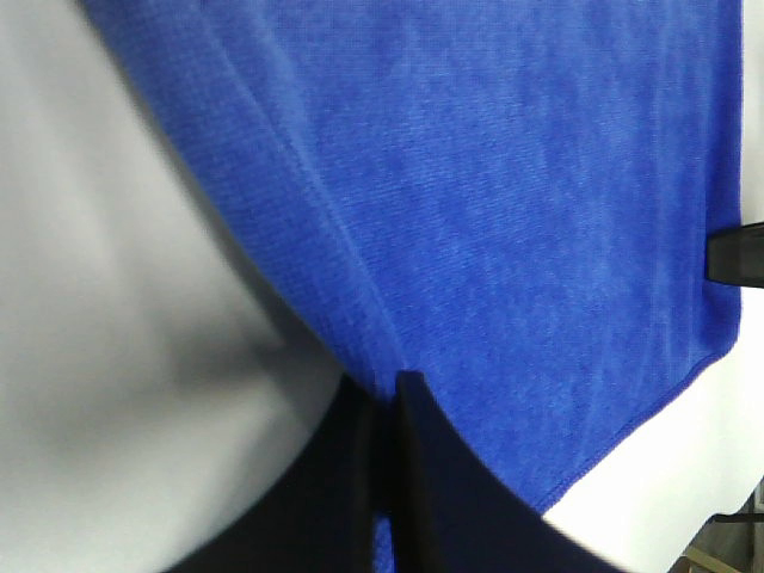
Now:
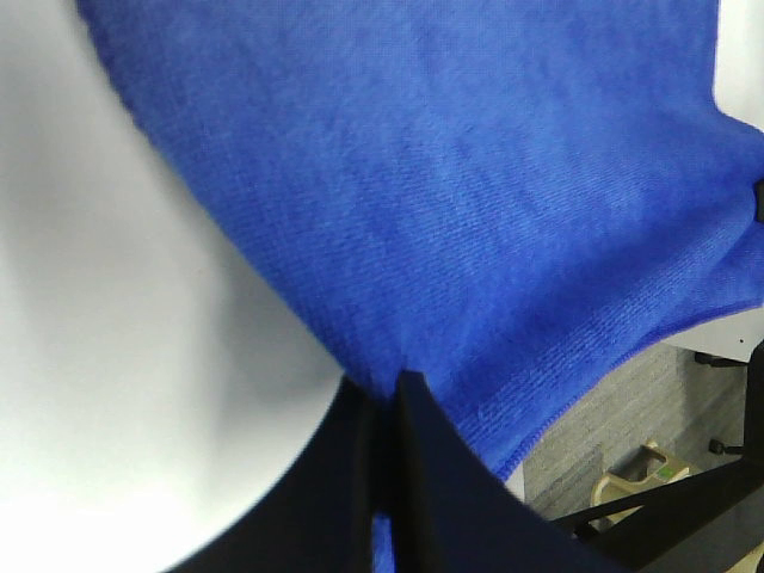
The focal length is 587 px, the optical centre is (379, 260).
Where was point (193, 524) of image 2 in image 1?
out of view
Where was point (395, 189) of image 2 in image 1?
out of view
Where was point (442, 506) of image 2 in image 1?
on the gripper
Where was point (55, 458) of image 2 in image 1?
out of view
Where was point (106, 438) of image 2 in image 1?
out of view
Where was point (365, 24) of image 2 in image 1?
hidden
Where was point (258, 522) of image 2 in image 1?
on the gripper
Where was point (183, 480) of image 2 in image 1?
out of view
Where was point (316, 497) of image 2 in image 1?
on the gripper
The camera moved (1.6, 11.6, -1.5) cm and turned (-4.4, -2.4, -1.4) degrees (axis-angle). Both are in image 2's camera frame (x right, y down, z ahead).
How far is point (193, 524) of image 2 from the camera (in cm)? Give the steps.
Match in image 1: out of view, so can't triangulate
Depth ≈ 16.9 cm
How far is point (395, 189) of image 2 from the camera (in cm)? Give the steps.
Match in image 1: out of view, so can't triangulate
Depth ≈ 16.9 cm
